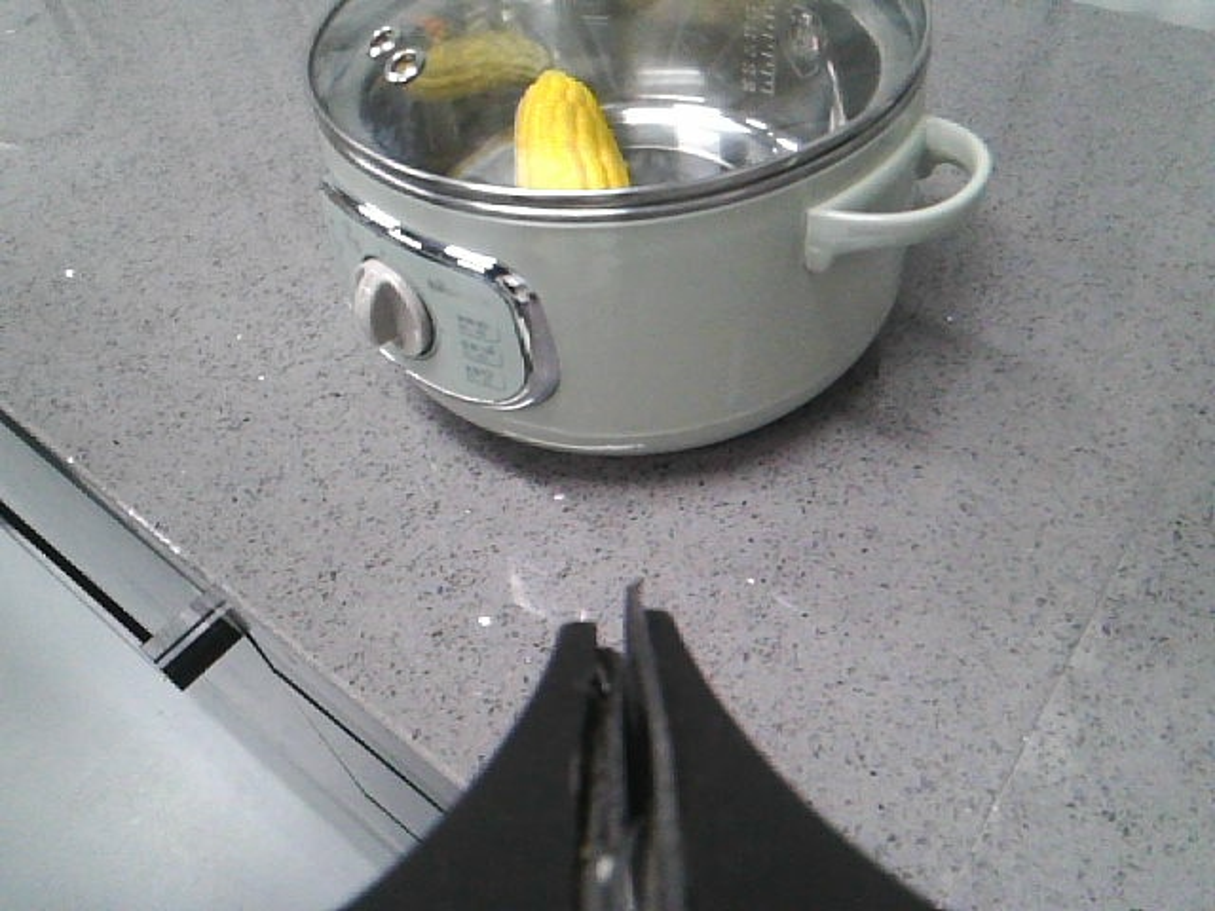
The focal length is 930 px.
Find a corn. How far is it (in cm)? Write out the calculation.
Location: (564, 133)
Opposite edges: (515, 132), (611, 128)
Size in the image = √((611 - 515)² + (132 - 128)²) = 96 px
Real size ≈ 4.3 cm
Depth = focal length × real size / size in the image = 930 × 4.3 / 96 = 41.7 cm
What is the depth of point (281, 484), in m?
0.408
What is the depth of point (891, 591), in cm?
34.8
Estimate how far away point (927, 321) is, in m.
0.442
